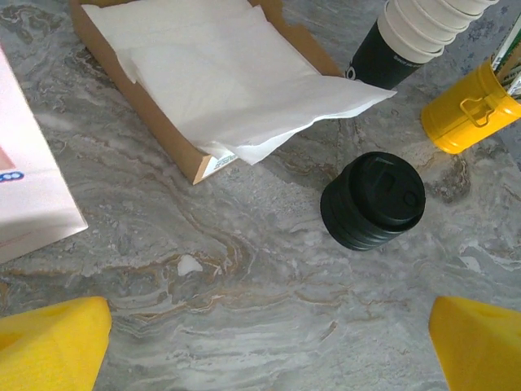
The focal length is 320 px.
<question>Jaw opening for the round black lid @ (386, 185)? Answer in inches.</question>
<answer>3.2 in</answer>
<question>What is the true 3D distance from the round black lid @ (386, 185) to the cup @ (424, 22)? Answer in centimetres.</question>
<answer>17.8 cm</answer>
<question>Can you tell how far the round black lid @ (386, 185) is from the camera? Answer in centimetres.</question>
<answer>31.8 cm</answer>
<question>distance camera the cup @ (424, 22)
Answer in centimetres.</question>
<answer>33.1 cm</answer>
